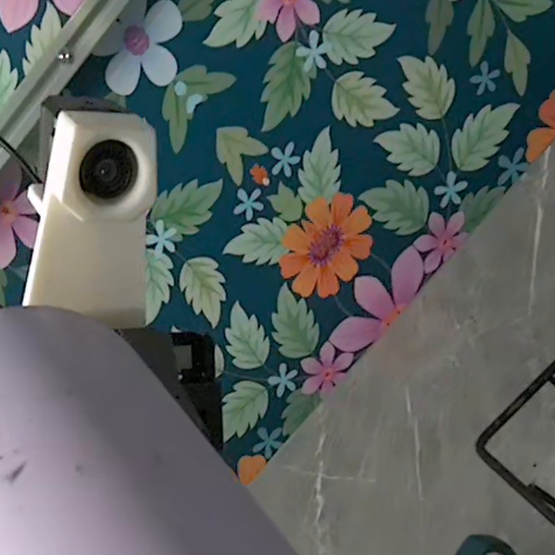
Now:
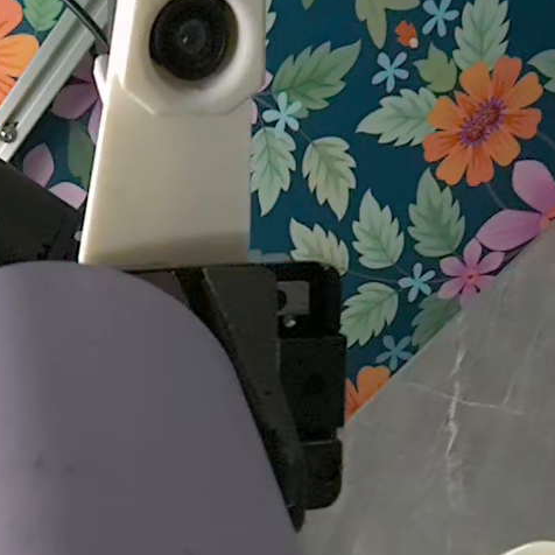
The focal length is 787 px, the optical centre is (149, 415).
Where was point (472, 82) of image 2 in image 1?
[315, 213]
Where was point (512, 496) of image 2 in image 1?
[369, 551]
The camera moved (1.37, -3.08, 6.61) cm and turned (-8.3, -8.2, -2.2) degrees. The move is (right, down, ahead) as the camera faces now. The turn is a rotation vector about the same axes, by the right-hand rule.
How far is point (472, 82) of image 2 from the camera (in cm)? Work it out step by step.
In image 1: (315, 213)
Lens distortion: small, but non-square pixels can throw off triangulation
Depth ≈ 67.2 cm
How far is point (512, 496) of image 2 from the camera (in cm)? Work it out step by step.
In image 1: (369, 551)
Lens distortion: small, but non-square pixels can throw off triangulation
Depth ≈ 53.0 cm
